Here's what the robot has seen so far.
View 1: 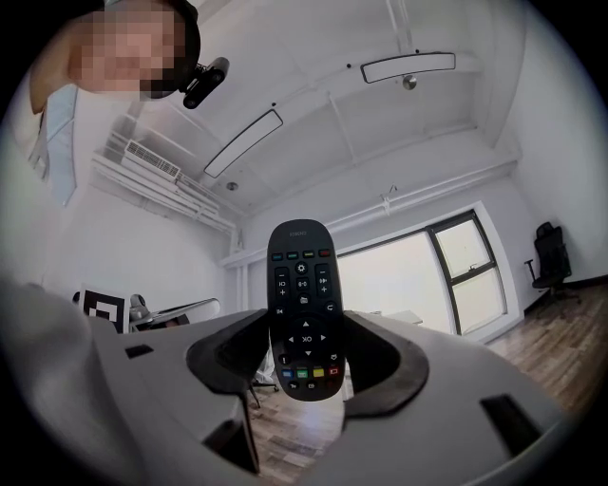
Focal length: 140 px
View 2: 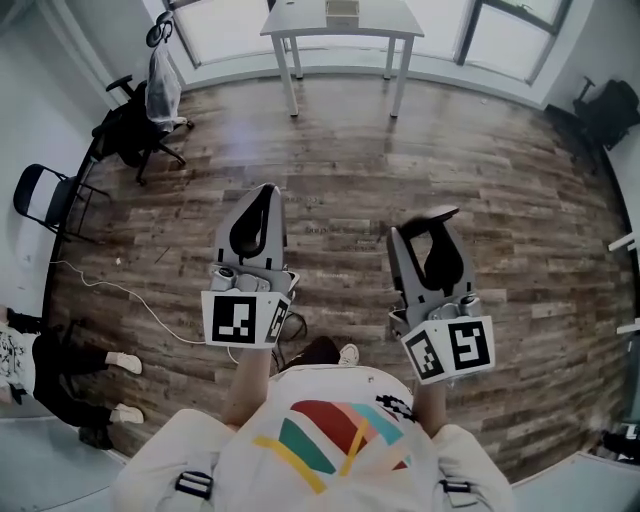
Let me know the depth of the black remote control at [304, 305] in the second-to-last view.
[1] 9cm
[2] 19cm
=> [1]
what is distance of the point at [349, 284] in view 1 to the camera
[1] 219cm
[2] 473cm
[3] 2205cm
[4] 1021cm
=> [1]
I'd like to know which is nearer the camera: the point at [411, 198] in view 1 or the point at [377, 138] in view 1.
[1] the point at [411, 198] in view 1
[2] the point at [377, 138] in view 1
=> [1]
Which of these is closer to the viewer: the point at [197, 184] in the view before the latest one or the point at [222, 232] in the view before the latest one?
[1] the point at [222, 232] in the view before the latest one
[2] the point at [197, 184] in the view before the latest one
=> [2]
